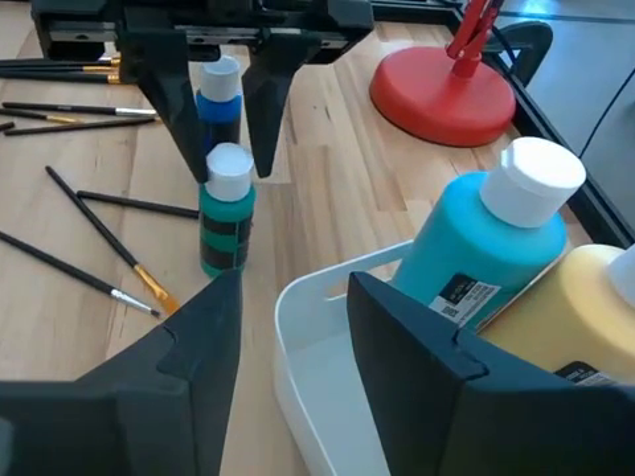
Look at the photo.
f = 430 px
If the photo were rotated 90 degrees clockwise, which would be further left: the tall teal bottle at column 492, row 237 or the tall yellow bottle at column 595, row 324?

the tall yellow bottle

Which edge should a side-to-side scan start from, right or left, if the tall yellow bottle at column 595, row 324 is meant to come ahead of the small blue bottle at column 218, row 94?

right

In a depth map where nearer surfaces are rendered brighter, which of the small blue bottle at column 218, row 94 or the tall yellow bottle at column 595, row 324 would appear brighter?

the tall yellow bottle

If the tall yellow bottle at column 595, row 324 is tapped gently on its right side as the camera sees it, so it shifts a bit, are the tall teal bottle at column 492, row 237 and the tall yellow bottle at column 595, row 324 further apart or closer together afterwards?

closer together

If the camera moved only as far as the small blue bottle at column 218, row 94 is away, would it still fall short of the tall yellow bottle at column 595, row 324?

no

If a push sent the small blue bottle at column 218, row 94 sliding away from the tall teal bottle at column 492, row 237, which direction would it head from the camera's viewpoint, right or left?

left

